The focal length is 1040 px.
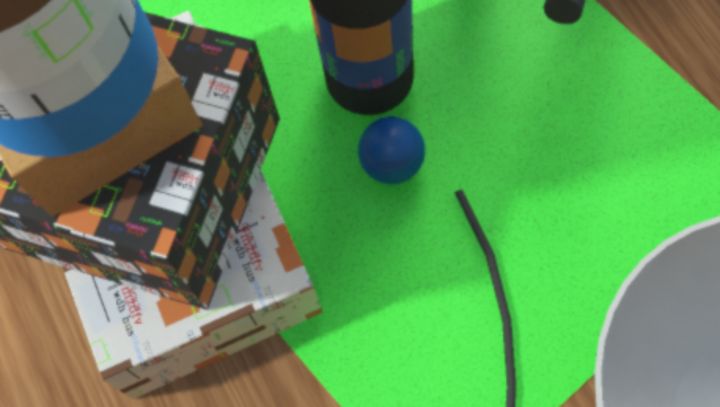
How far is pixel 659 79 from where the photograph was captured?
680 mm

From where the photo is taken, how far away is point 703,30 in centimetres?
69.2

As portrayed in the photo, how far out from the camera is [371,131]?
638 millimetres

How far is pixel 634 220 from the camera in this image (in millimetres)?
648

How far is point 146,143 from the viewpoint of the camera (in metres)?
0.49

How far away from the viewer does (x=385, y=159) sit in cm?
63.1

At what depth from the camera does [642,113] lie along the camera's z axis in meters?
0.67

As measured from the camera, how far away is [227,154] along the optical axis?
534mm
